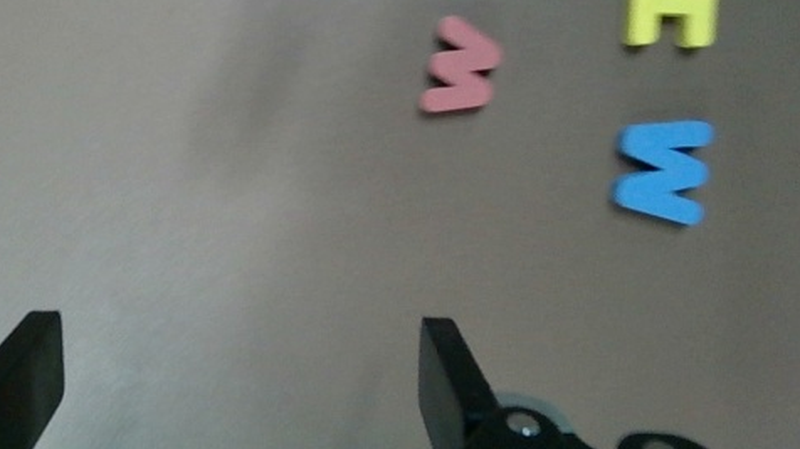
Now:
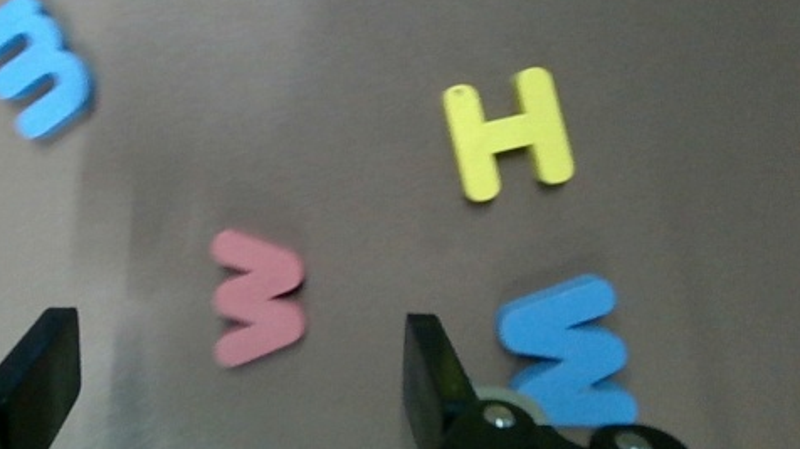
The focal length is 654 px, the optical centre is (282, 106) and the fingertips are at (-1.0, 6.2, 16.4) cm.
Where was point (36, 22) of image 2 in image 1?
out of view
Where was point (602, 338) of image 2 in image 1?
[693, 162]
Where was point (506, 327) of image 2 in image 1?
[626, 138]
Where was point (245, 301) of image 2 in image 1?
[453, 69]
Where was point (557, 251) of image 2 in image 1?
[679, 94]
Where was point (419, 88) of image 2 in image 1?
out of view
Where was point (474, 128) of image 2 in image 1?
out of view
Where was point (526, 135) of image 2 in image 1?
[686, 7]
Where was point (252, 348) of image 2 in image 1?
[449, 103]
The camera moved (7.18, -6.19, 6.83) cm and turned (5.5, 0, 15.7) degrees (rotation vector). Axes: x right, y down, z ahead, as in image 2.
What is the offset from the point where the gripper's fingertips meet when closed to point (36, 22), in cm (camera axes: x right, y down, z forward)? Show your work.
In image 1: out of view, so can't triangulate
Estimated depth ≈ 18.1 cm
Right of the camera = (x - centre x) · depth / focal length = (36 - 282) · 18.1 / 654 = -6.8 cm
Down from the camera = (y - centre y) · depth / focal length = (22 - 106) · 18.1 / 654 = -2.3 cm
Offset = (right, down, depth) - fingertips = (-6.8, -2.3, 18.1) - (-1.0, 6.2, 16.4) = (-5.8, -8.5, 1.7) cm
Between the fingers? no
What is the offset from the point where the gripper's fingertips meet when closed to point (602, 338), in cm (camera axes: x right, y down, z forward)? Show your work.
In image 1: (693, 162)
Lens distortion: small
Without the rotation = (693, 162) rotated by (-5.5, 0, -15.7) degrees = (703, 111)
Parallax in y = 111 - 338 = -227 px
Pixels from centre = 111 - 106 = 5 px
Depth = (focal length · move down - pixels from centre · move ahead) / parallax = (654 · (-6.19) - 5 · 6.83) / (-227) = (-4048.26 - 34.15) / (-227) = -4082.41 / (-227) = 18.0 cm
Right of the camera = (x - centre x) · depth / focal length = (602 - 282) · 18.0 / 654 = 8.8 cm
Down from the camera = (y - centre y) · depth / focal length = (338 - 106) · 18.0 / 654 = 6.4 cm
Offset = (right, down, depth) - fingertips = (8.8, 6.4, 18.0) - (-1.0, 6.2, 16.4) = (9.8, 0.2, 1.6) cm
Between the fingers? no
